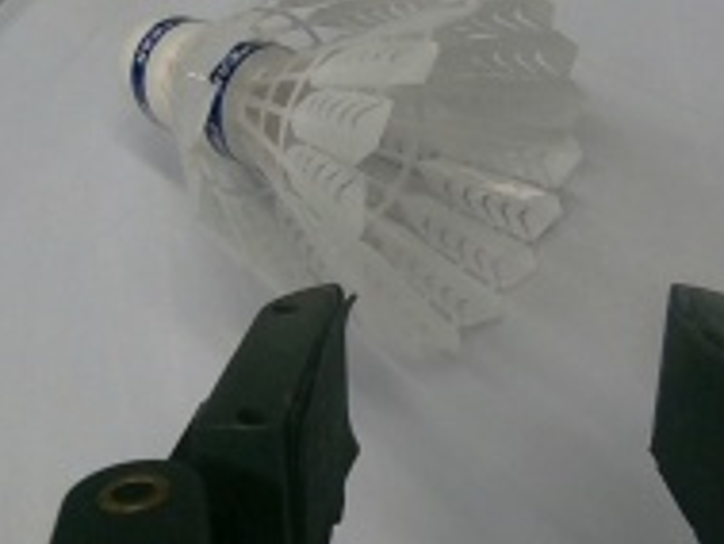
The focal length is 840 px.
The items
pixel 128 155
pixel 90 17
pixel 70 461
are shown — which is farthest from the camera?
pixel 90 17

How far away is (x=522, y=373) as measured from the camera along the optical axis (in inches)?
6.26

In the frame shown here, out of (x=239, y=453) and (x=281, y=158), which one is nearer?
(x=239, y=453)

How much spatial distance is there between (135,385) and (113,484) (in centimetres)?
11.0

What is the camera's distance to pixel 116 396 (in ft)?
0.594

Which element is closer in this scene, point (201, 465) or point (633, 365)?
point (201, 465)

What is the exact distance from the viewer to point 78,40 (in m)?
0.234

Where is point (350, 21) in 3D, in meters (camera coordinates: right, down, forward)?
(-0.002, -0.046, 0.157)

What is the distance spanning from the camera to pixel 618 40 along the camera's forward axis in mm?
189

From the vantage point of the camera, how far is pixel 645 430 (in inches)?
5.81

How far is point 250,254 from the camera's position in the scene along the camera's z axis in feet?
0.607

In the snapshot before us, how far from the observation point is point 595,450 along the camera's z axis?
148 millimetres

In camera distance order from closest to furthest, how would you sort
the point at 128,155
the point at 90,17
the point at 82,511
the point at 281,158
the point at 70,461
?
the point at 82,511
the point at 281,158
the point at 70,461
the point at 128,155
the point at 90,17

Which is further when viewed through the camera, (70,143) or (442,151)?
(70,143)

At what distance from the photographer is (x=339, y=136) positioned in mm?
130

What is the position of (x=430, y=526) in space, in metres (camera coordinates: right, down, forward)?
(0.013, 0.047, 0.150)

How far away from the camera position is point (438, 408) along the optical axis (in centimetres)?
16.0

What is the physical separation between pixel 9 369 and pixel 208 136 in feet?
0.244

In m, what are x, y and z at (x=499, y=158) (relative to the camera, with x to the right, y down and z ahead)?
(0.030, -0.024, 0.178)

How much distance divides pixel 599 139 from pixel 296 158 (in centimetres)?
7.3

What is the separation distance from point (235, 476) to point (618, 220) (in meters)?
0.117

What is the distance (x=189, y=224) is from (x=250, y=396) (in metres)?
0.122

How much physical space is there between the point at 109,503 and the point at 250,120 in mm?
95
